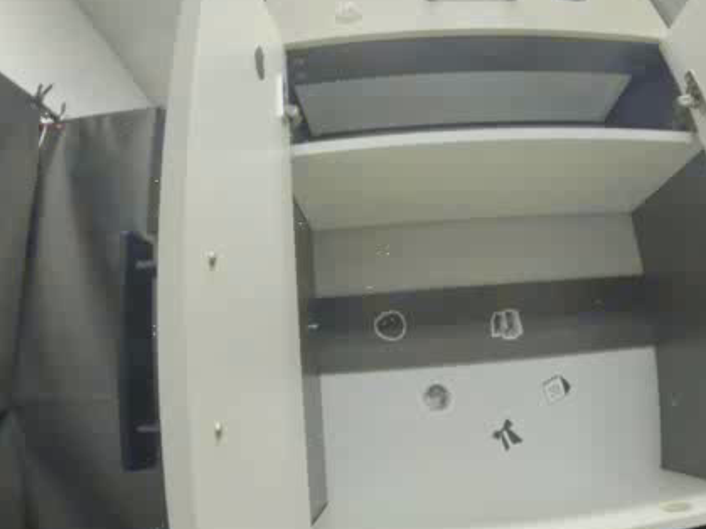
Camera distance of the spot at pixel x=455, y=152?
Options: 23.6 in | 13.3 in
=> 23.6 in
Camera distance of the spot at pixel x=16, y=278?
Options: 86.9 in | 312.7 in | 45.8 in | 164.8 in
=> 45.8 in
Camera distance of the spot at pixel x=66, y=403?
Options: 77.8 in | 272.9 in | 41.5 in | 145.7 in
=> 41.5 in
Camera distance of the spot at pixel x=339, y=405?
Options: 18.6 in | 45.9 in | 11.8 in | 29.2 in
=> 29.2 in
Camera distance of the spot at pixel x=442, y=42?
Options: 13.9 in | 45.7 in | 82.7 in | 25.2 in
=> 25.2 in
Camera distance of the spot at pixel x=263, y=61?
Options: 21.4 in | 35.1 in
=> 21.4 in
